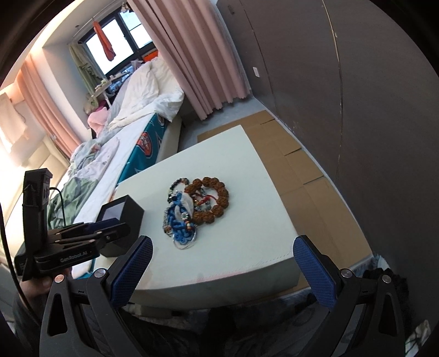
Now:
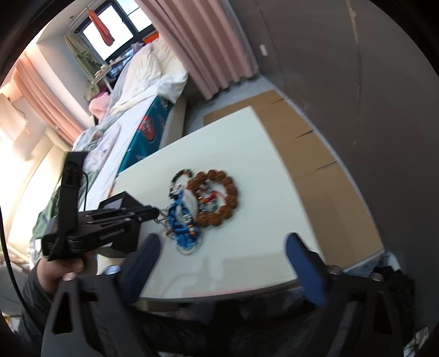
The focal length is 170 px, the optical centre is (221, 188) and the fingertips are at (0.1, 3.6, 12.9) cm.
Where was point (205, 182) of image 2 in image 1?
[200, 187]
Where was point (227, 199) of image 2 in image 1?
[219, 200]
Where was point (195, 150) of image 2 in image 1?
[191, 162]
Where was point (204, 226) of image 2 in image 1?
[198, 224]
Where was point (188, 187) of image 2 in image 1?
[186, 191]
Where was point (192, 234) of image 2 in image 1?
[189, 229]
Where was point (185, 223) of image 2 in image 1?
[182, 219]
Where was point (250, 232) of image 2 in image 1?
[239, 226]
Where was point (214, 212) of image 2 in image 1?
[208, 211]
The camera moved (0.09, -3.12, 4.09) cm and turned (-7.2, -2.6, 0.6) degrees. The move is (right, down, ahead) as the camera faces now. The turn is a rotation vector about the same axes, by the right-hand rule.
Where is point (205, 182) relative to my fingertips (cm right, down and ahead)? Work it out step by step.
Match in image 1: (200, 187)
Lens distortion: small
With the camera's turn undone = (200, 187) rotated by (7.2, 2.6, -0.6) degrees = (208, 166)
Shift in y = 166 - 182 = -16 px
Pixels from centre = 166 - 188 = -22 px
Depth = (focal length * move down - pixels from centre * move ahead) / shift = (170 * (-3.12) - (-22) * 4.09) / (-16) = (-530.4 - (-89.98)) / (-16) = -440.42 / (-16) = 27.5 cm
Right of the camera ≈ -2.7 cm
Down from the camera ≈ -1.1 cm
Offset = (right, down, depth) - fingertips = (-2.7, -1.1, 27.5) - (0.1, 3.6, 12.9) = (-2.8, -4.7, 14.6) cm
Between the fingers? no
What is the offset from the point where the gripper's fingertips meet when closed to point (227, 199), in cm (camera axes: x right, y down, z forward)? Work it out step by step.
Match in image 1: (219, 200)
Lens distortion: small
With the camera's turn undone = (219, 200) rotated by (7.2, 2.6, -0.6) degrees = (227, 179)
Shift in y = 179 - 199 = -20 px
Pixels from centre = 179 - 188 = -9 px
Depth = (focal length * move down - pixels from centre * move ahead) / shift = (170 * (-3.12) - (-9) * 4.09) / (-20) = (-530.4 - (-36.81)) / (-20) = -493.59 / (-20) = 24.7 cm
Right of the camera = (x - centre x) * depth / focal length = (227 - 221) * 24.7 / 170 = 0.9 cm
Down from the camera = (y - centre y) * depth / focal length = (199 - 188) * 24.7 / 170 = 1.6 cm
Offset = (right, down, depth) - fingertips = (0.9, 1.6, 24.7) - (0.1, 3.6, 12.9) = (0.8, -2.0, 11.8) cm
Between the fingers? no
